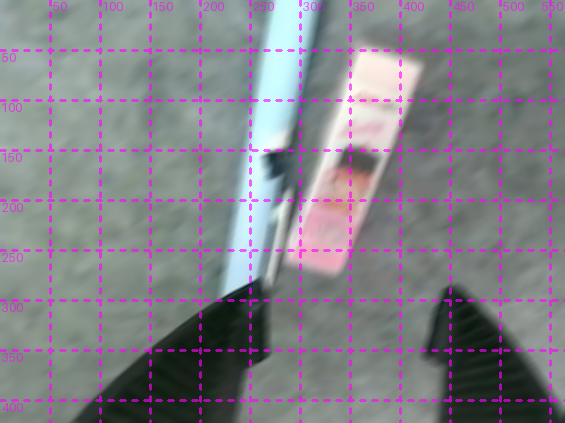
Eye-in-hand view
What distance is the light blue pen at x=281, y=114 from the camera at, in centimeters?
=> 13.4
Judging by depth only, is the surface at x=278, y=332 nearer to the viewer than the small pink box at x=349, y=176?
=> no
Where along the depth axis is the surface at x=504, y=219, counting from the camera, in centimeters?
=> 15.2
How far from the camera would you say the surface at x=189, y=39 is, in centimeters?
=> 13.8
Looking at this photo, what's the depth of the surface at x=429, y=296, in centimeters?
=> 16.5
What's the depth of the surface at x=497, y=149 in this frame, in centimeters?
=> 14.4
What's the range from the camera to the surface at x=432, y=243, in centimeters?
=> 15.7
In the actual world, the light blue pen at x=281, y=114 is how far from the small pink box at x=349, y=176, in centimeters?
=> 2.4
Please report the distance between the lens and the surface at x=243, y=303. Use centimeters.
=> 12.2
